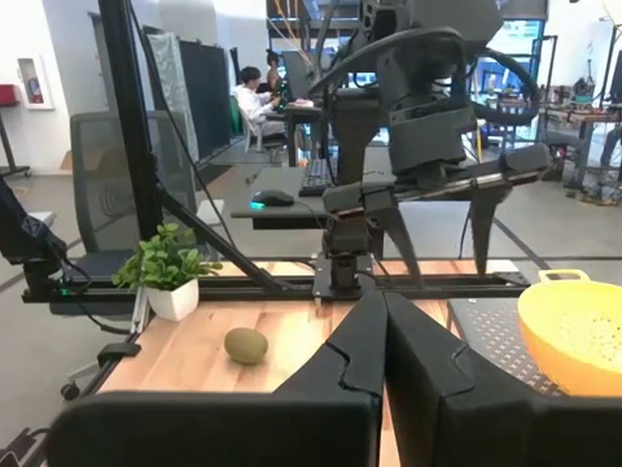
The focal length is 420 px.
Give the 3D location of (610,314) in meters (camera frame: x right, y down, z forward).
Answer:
(0.304, 0.082, 0.397)

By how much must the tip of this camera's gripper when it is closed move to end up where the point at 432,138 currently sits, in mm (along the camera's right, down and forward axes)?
(66, -88, 188)

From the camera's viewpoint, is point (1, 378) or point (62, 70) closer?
point (1, 378)

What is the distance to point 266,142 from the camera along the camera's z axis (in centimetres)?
557.1

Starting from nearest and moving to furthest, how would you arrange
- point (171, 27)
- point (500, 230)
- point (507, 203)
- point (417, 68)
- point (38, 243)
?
point (417, 68), point (38, 243), point (500, 230), point (507, 203), point (171, 27)

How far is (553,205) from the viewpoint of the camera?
4.17 m

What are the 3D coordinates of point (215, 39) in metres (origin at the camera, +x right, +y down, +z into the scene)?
(-1.305, -2.694, 6.030)

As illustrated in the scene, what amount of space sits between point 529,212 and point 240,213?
12.074 ft

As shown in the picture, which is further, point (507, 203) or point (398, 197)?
point (507, 203)

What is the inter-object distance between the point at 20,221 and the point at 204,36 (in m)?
5.94

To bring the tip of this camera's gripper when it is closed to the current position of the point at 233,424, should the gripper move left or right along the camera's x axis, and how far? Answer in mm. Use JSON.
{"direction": "left", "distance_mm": 28}

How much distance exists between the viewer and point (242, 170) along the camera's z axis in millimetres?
5467

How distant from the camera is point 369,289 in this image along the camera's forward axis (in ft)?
2.75

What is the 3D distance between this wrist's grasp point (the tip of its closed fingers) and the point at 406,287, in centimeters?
78.2

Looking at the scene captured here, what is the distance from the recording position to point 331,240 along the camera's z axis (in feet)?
2.65

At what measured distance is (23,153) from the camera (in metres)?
5.54

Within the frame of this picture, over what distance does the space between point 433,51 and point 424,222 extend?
12.073 ft

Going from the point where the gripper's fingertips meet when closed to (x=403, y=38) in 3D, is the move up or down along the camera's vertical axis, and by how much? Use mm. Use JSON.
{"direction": "up", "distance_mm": 155}

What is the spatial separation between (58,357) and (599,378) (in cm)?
242.7

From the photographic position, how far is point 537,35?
498.3 centimetres

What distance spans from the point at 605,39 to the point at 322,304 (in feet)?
18.77

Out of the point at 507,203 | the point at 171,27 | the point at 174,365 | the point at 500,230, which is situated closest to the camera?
the point at 174,365

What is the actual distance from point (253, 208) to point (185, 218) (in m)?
0.43

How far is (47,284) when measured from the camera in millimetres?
890

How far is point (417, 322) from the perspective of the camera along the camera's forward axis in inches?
3.32

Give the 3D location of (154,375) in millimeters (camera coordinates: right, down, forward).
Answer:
(-234, 215, 660)

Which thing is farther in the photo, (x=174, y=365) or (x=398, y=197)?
(x=174, y=365)
